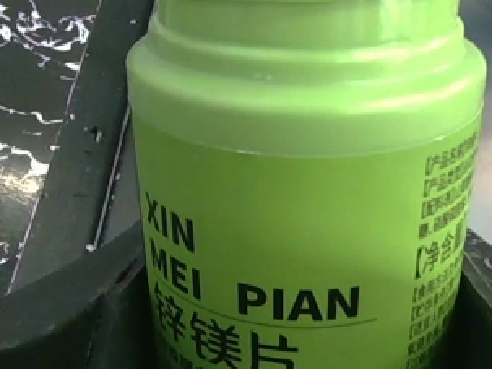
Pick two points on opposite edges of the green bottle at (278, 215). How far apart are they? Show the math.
True size ≈ 4.6 cm
Edge pixels: (142, 215), (466, 215)
Size in pixels = 466 - 142 = 324 px
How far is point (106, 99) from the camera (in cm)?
46.1
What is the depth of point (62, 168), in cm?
41.5
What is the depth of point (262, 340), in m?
0.082
